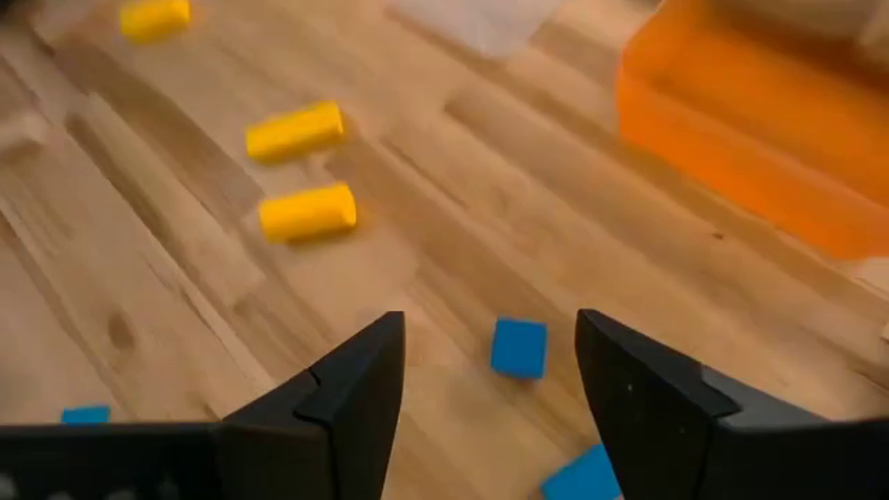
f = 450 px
1. In image coordinates where x increases rightward, what sign, negative or positive, does the horizontal displacement from the blue block near 581,478 to the yellow bar block near 316,213 have?
A. positive B. negative
B
2. If you're looking at the small blue cube near 520,335 in the image and want to look at the yellow bar block near 316,213 next, which way do you shift your gaze, left or right?
A. right B. left
B
